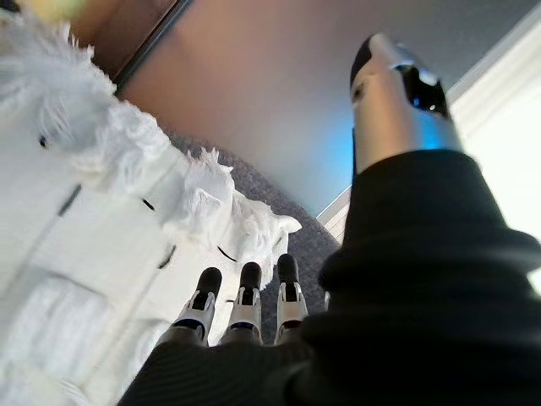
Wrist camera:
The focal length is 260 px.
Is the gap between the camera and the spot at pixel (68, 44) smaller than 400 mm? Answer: yes
